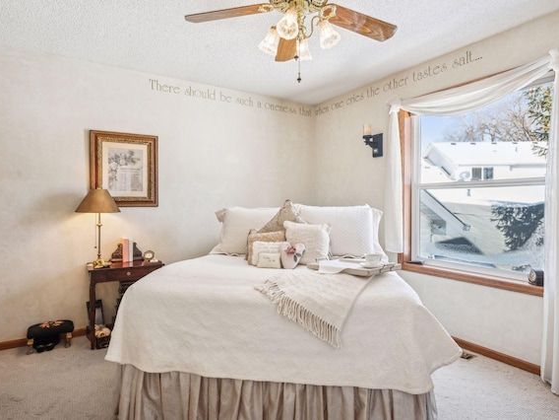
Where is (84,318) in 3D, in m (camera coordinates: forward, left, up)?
(3.24, 1.82, -1.02)

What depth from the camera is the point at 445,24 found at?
2542mm

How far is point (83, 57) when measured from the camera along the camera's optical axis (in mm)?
3128

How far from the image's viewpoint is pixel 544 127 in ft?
8.53

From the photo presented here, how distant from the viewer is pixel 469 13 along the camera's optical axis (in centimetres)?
240

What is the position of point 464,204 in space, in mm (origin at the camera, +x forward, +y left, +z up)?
(3109, -1641, 48)

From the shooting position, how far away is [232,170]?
13.2 feet

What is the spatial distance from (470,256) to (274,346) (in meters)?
2.17

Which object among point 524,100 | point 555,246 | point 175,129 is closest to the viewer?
point 555,246

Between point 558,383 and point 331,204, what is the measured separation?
267 centimetres

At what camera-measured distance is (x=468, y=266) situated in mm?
3051

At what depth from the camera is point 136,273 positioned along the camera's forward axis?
3143 millimetres

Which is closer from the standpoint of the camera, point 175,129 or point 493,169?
point 493,169

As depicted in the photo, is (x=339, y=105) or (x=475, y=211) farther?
(x=339, y=105)

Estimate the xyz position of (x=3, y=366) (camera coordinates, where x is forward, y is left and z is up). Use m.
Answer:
(2.59, 2.06, -1.16)

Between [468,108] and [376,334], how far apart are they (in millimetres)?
2111

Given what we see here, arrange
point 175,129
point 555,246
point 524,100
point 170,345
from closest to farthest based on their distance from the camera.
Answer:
point 170,345 < point 555,246 < point 524,100 < point 175,129

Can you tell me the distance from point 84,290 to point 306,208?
222 centimetres

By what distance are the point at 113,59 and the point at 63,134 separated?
0.81 meters

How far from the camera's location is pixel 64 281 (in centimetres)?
316

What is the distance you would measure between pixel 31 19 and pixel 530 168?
151 inches

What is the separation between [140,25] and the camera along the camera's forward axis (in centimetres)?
255

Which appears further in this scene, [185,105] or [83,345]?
[185,105]
